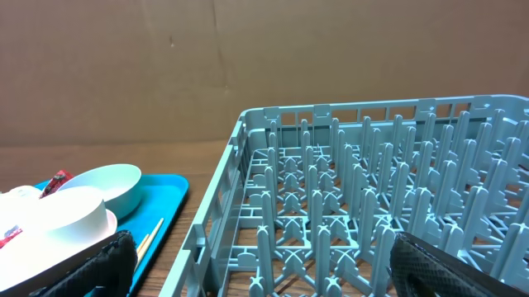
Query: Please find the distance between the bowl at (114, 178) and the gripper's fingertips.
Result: 44.1 cm
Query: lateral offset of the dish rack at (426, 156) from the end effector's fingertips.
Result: 21.6 cm right
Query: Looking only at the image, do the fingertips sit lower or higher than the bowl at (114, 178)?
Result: lower
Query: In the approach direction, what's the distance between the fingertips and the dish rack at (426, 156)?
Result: 24.5 cm
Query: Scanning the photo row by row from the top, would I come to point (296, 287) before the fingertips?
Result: no
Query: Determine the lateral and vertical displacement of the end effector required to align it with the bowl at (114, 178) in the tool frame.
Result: 25.4 cm left, 16.7 cm down
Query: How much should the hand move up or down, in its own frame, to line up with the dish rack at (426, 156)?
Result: 8.6 cm down
